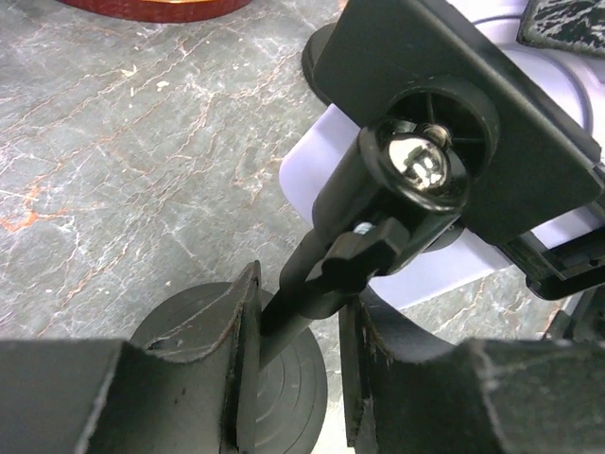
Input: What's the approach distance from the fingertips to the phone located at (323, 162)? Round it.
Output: 2 cm
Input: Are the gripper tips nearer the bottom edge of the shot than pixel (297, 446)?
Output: no
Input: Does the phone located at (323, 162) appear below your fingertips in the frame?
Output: no
